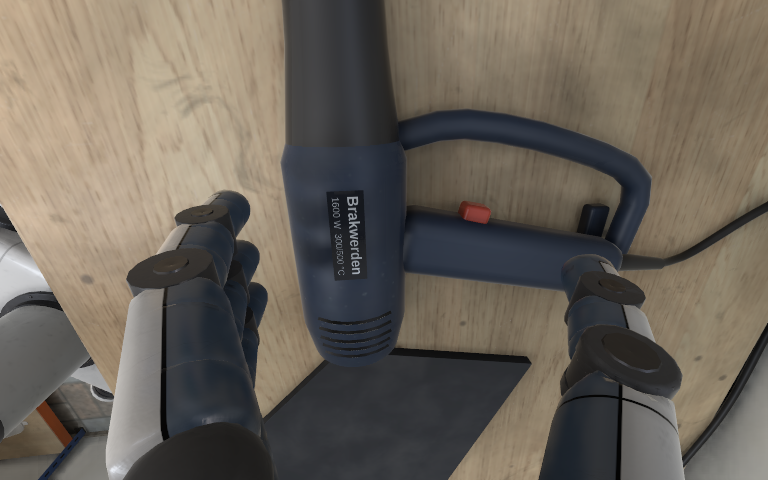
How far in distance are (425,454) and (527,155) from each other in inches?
12.83

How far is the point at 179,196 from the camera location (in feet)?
0.699

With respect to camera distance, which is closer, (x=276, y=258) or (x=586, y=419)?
(x=586, y=419)

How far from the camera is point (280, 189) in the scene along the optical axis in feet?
0.711

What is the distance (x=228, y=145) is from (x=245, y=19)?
0.242 feet

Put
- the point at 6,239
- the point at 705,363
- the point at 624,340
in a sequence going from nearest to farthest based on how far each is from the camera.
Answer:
1. the point at 624,340
2. the point at 705,363
3. the point at 6,239

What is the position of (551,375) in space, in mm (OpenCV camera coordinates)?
(174, 141, 316)

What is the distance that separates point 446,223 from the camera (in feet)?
0.612

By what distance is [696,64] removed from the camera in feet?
0.672

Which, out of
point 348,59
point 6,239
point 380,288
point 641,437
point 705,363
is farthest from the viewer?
point 6,239

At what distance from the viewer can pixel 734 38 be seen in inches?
7.89

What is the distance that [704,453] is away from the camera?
1.304 ft

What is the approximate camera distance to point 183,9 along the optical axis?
0.172m

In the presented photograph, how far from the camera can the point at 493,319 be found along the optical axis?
0.917 ft

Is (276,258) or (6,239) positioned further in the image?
(6,239)

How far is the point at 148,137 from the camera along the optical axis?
0.645 ft

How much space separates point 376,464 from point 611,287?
339mm

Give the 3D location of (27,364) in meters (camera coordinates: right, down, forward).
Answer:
(-0.601, 0.210, 0.511)

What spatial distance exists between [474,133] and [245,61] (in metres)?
0.144

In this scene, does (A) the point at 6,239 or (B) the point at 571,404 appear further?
(A) the point at 6,239

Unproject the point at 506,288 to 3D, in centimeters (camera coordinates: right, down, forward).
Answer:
(10.8, 4.3, 26.7)

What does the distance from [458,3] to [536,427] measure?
41.5 cm
